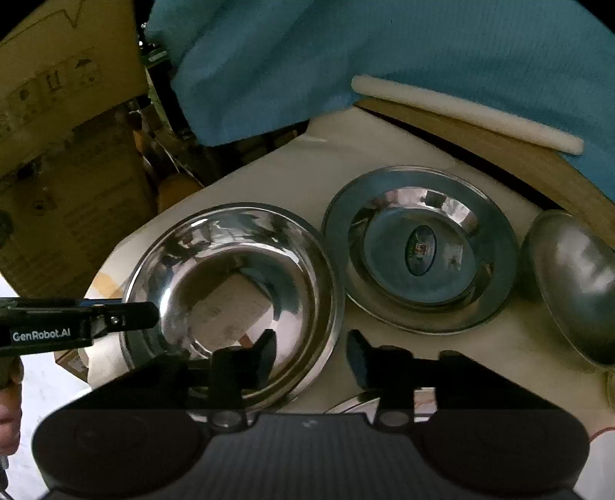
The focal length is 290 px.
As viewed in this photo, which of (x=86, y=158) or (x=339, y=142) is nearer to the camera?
(x=86, y=158)

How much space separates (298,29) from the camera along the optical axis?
6.71 inches

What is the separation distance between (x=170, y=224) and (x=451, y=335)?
23.9cm

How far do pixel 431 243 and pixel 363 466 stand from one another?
19.9cm

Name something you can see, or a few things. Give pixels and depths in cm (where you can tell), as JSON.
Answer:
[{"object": "steel plate", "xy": [421, 246], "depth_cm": 21.2}, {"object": "white table sheet", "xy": [269, 181], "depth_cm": 26.0}, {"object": "large steel bowl", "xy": [246, 292], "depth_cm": 18.8}, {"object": "blue cloth", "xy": [384, 58], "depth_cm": 21.3}, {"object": "white foam strip", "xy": [461, 112], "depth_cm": 19.6}, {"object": "upturned steel bowl", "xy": [577, 281]}]

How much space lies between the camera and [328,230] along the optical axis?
0.686 ft

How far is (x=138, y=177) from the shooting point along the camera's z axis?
0.747 ft

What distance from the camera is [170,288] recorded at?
18.7 cm

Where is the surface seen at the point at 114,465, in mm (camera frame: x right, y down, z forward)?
(-37, 37, 33)

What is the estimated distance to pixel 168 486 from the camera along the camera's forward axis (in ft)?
0.11

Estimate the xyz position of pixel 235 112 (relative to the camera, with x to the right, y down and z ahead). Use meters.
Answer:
(-0.069, -0.142, 0.226)

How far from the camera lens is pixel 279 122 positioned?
25.2cm

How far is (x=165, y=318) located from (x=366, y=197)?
0.18 meters

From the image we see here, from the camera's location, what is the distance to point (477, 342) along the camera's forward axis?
0.16 m

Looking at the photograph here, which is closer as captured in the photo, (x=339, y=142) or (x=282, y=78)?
(x=282, y=78)

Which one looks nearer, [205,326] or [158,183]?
[205,326]

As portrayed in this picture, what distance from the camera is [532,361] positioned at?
145 mm

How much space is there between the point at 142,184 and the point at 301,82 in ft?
0.60
